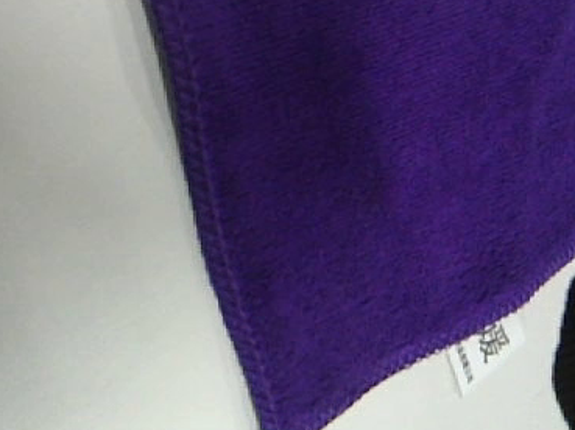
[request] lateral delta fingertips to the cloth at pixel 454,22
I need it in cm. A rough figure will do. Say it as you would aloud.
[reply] Four centimetres right
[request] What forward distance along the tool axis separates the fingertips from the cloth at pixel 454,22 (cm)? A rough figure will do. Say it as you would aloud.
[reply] Seven centimetres
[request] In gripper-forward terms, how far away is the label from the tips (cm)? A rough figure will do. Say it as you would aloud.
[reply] Five centimetres
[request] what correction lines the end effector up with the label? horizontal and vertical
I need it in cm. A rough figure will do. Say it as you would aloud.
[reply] Five centimetres right; five centimetres down
